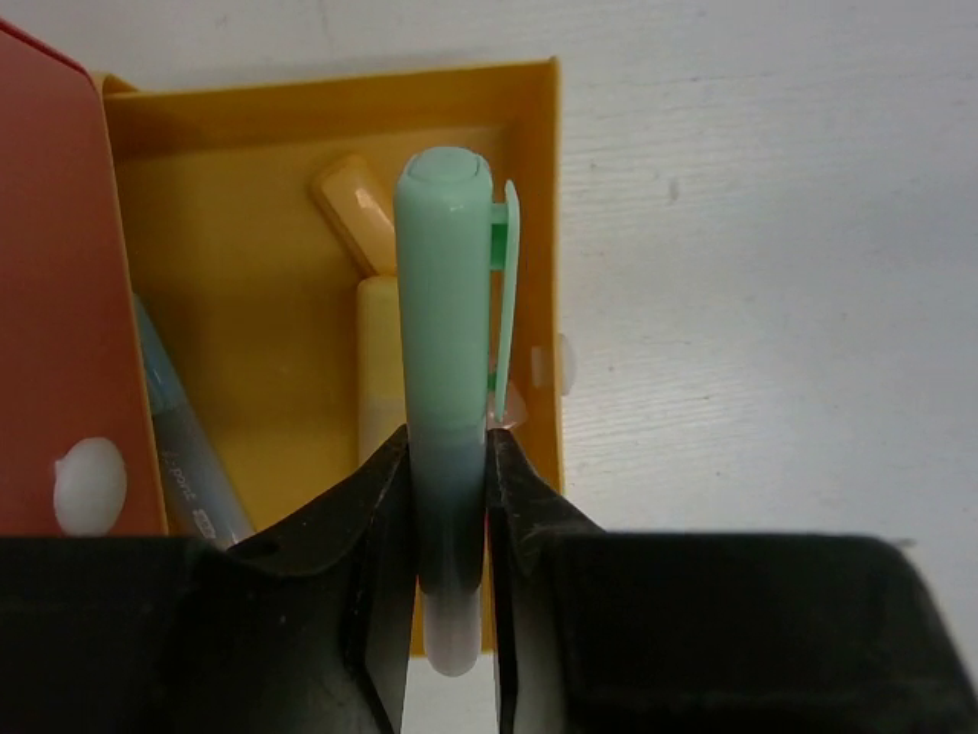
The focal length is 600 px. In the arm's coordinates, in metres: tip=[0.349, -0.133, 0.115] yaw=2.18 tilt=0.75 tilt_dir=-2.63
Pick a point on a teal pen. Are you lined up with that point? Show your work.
Teal pen: pixel (456, 236)
Going straight down, the gripper lands at: (455, 440)
Error right in the image ≈ -0.003 m
Error up in the image ≈ 0.045 m
Image right, in the arm's axes = (cos(yaw), sin(yaw)) = (cos(2.18), sin(2.18)) = (-0.572, 0.820)
Image up, in the arm's axes = (-sin(yaw), cos(yaw)) = (-0.820, -0.572)
Move = error right · image right + error up · image up = -0.003 · (-0.572, 0.820) + 0.045 · (-0.820, -0.572) = (-0.035, -0.028) m
Target = tip + move = (0.349, -0.133) + (-0.035, -0.028) = (0.314, -0.161) m
Length of the move = √((-0.035)² + (-0.028)²) = 0.045 m
Lined up (within 0.02 m)? 0.045 ≥ 0.02, so no
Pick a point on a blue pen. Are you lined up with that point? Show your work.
Blue pen: pixel (202, 497)
Going straight down, the gripper lands at: (455, 440)
Error right in the image ≈ -0.093 m
Error up in the image ≈ -0.041 m
Image right, in the arm's axes = (cos(yaw), sin(yaw)) = (cos(2.18), sin(2.18)) = (-0.572, 0.820)
Image up, in the arm's axes = (-sin(yaw), cos(yaw)) = (-0.820, -0.572)
Move = error right · image right + error up · image up = -0.093 · (-0.572, 0.820) + (-0.041) · (-0.820, -0.572) = (0.087, -0.053) m
Target = tip + move = (0.349, -0.133) + (0.087, -0.053) = (0.436, -0.186) m
Length of the move = √(0.087² + (-0.053)²) = 0.102 m
Lined up (within 0.02 m)? 0.102 ≥ 0.02, so no
